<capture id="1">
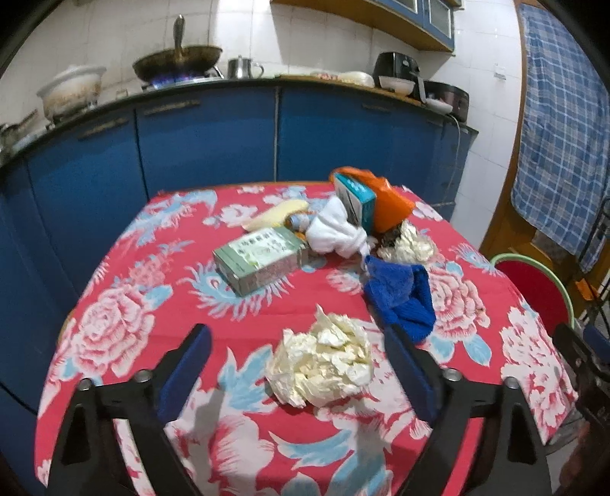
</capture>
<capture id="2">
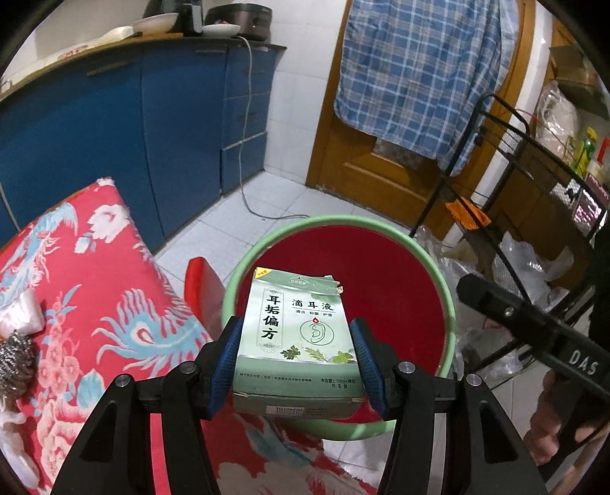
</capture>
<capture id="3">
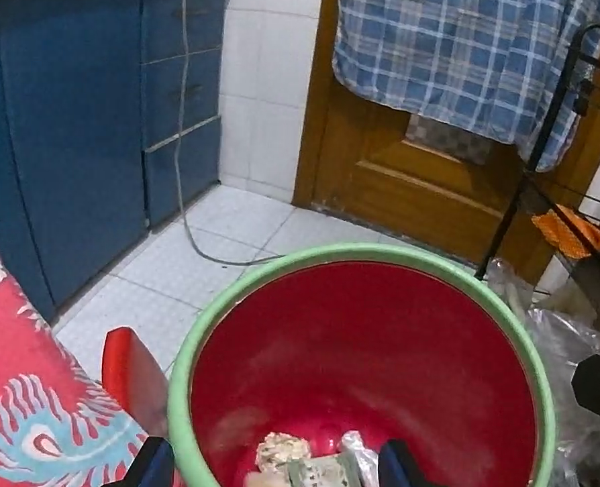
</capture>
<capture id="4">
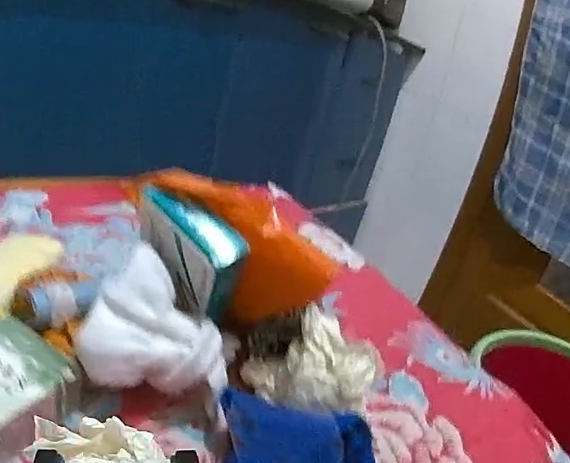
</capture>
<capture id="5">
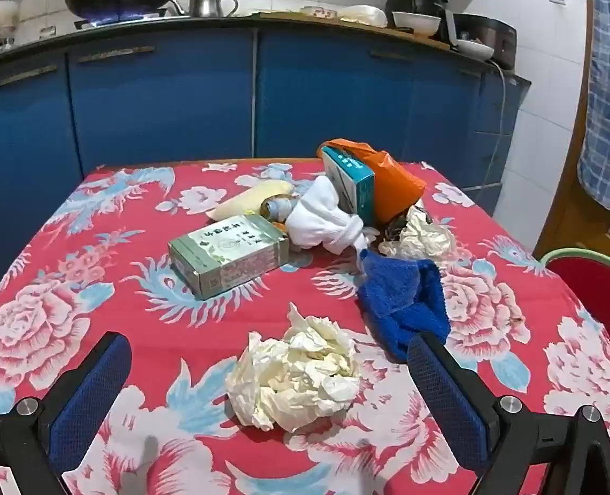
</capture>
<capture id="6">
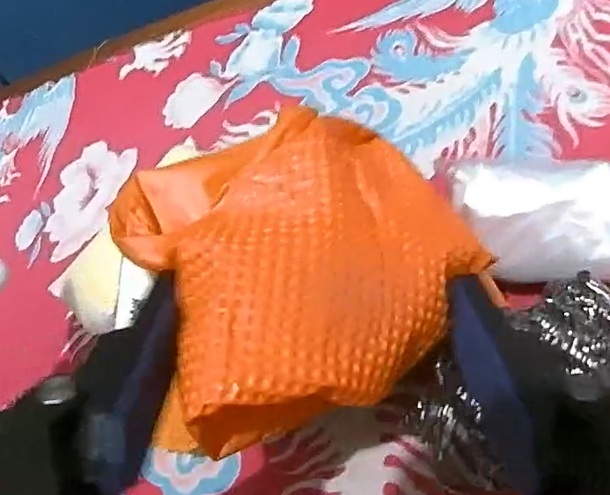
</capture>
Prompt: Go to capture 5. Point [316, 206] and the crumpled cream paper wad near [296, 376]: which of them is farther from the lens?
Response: Point [316, 206]

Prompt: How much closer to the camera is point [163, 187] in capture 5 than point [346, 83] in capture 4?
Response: 84.0 cm

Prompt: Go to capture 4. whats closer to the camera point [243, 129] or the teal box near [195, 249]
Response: The teal box near [195, 249]

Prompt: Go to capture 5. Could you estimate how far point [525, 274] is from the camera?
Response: 29.0 cm

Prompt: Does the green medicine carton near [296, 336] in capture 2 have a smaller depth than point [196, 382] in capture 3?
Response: Yes

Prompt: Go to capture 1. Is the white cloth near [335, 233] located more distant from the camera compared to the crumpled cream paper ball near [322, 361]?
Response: Yes

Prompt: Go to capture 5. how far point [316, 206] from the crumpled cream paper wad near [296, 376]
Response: 15.1 cm

